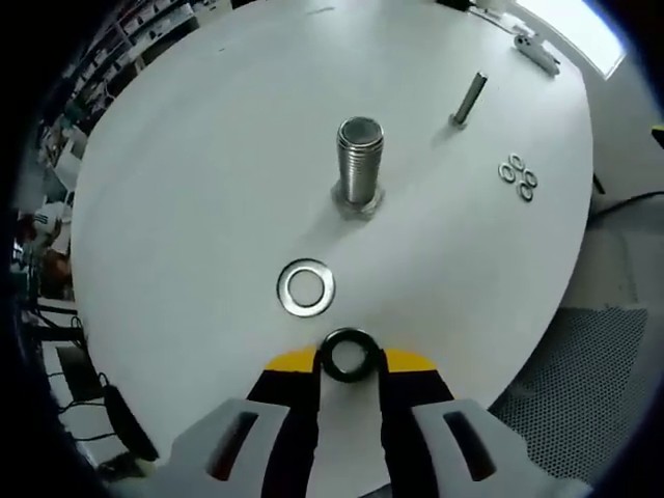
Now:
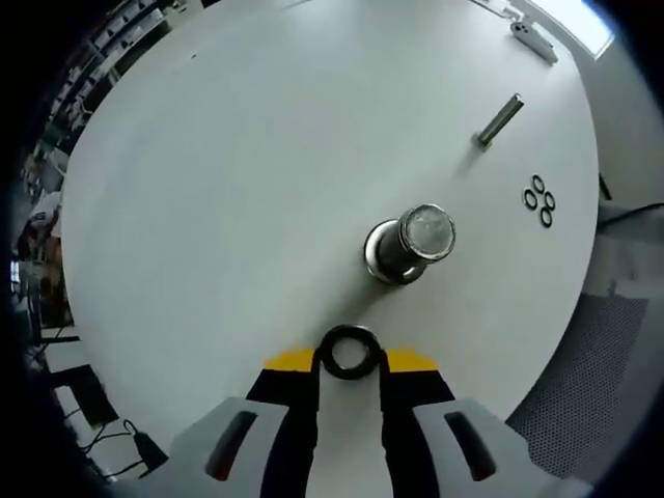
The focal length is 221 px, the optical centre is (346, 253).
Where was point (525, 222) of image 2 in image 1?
[502, 195]
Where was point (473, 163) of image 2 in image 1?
[449, 140]
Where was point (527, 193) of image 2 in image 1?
[504, 168]
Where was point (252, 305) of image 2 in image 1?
[230, 244]
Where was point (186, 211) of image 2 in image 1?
[192, 169]
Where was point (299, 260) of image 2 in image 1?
[276, 206]
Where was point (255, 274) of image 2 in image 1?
[238, 217]
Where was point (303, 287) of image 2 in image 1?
[275, 229]
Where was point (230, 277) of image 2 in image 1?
[217, 220]
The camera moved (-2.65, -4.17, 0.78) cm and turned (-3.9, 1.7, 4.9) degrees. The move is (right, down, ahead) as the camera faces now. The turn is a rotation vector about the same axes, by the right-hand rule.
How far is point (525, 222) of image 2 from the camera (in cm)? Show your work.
Same point in image 1: (502, 195)
Lens distortion: too large to triangulate
Depth: about 13.2 cm
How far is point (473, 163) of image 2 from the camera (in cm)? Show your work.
Same point in image 1: (449, 140)
Lens distortion: too large to triangulate
Depth: about 13.8 cm
